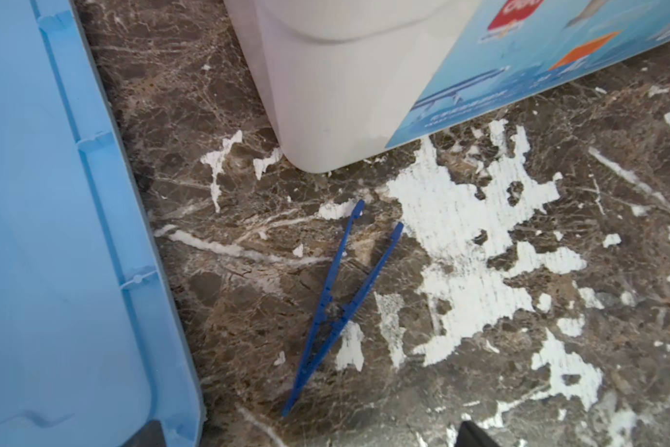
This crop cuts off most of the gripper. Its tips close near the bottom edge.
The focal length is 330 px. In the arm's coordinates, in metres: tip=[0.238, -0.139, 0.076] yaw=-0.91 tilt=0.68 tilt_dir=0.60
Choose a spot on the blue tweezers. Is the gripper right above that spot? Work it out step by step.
Blue tweezers: at (311, 359)
Spot straight below the gripper: (297, 396)
Offset right in the picture ≈ 0.007 m
Offset up in the picture ≈ 0.016 m
Picture right, in the arm's axes = (cos(yaw), sin(yaw)) = (cos(-0.91), sin(-0.91)) = (0.614, -0.790)
Picture up, in the arm's axes = (-sin(yaw), cos(yaw)) = (0.790, 0.614)
Move = offset right · picture right + offset up · picture up = 0.007 · (0.614, -0.790) + 0.016 · (0.790, 0.614) = (0.017, 0.004) m
Target = tip + move = (0.238, -0.139) + (0.017, 0.004) = (0.255, -0.135) m
Length of the move = √(0.017² + 0.004²) = 0.017 m
Lined up (within 0.02 m)? 0.017 < 0.02, so yes
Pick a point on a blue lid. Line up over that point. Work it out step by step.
Blue lid: at (7, 264)
Spot straight below the gripper: (297, 396)
Offset right in the picture ≈ -0.144 m
Offset up in the picture ≈ 0.060 m
Picture right, in the arm's axes = (cos(yaw), sin(yaw)) = (cos(-0.91), sin(-0.91)) = (0.614, -0.790)
Picture up, in the arm's axes = (-sin(yaw), cos(yaw)) = (0.790, 0.614)
Move = offset right · picture right + offset up · picture up = -0.144 · (0.614, -0.790) + 0.060 · (0.790, 0.614) = (-0.041, 0.151) m
Target = tip + move = (0.238, -0.139) + (-0.041, 0.151) = (0.197, 0.012) m
Length of the move = √((-0.041)² + 0.151²) = 0.156 m
Lined up to begin with (within 0.02 m)? 0.156 ≥ 0.02, so no
